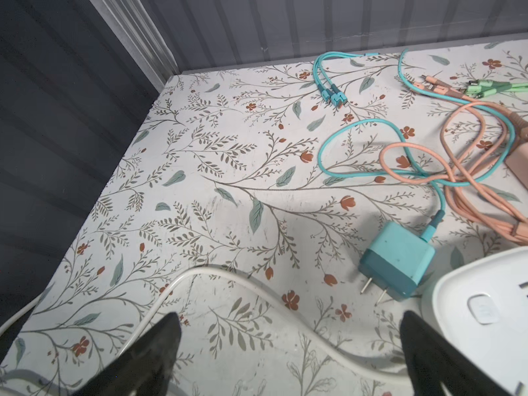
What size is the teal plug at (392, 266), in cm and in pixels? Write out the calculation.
Real span ≈ 4.8 cm
Edges: (380, 287), (412, 233)
Span in pixels = √((412 - 380)² + (287 - 233)²) = 63 px
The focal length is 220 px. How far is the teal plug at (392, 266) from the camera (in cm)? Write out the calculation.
Depth = focal length · real span / span in pixels = 220 · 4.8 / 63 = 16.8 cm
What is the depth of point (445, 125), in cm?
24.4
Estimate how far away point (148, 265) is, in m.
0.241
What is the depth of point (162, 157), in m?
0.317
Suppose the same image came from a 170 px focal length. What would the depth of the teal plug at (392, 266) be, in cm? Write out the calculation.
Depth = focal length · real span / span in pixels = 170 · 4.8 / 63 = 13.0 cm
